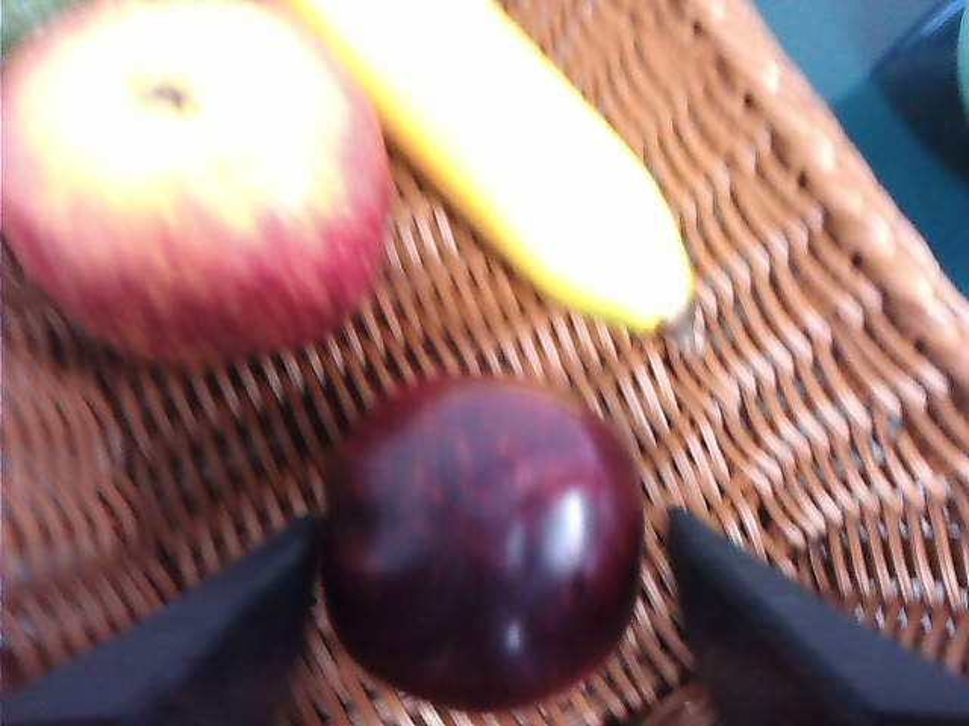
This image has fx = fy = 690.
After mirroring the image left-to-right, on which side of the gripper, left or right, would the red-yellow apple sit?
right
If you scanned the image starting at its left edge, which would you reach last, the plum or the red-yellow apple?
the plum
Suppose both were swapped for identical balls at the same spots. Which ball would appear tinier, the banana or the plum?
the banana
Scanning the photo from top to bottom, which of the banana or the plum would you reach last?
the plum
